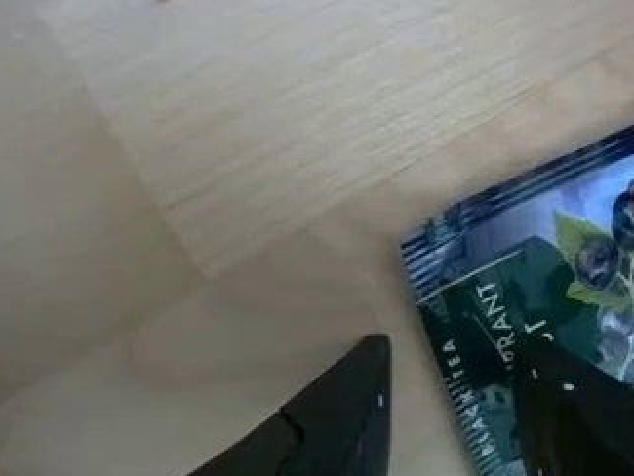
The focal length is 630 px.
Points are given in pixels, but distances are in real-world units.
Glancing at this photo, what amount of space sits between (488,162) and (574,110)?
0.060 feet

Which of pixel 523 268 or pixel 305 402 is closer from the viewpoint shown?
pixel 305 402

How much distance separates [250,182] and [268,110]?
11 mm

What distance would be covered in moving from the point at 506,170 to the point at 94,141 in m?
0.064

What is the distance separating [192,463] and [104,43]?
63 millimetres

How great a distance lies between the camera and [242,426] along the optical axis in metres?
0.101

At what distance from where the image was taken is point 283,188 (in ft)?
0.318

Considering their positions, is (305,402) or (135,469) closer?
(305,402)

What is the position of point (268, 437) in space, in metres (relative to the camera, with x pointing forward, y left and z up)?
(0.067, 0.005, -0.021)

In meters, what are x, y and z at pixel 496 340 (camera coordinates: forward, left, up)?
(0.104, -0.030, -0.017)

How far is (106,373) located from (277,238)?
32mm

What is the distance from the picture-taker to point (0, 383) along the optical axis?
0.093m

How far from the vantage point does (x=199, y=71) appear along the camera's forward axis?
0.303 ft

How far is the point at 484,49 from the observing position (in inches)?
3.94

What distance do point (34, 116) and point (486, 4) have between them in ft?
0.227

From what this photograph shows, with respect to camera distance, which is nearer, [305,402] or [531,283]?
[305,402]

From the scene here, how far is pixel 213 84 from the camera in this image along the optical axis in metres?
0.093

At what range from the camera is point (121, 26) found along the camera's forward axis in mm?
89

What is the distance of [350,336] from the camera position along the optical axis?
0.335 feet

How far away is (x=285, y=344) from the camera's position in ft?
0.329

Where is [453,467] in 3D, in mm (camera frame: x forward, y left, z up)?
(108, -24, -40)
